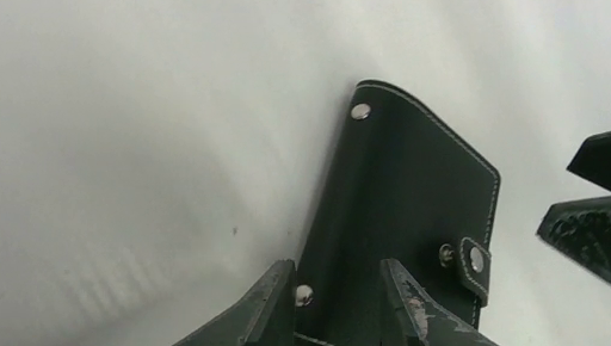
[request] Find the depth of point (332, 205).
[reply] Approx. 17.6 centimetres.
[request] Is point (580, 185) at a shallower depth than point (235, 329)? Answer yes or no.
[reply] No.
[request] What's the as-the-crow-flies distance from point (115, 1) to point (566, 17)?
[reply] Approx. 29.4 centimetres.
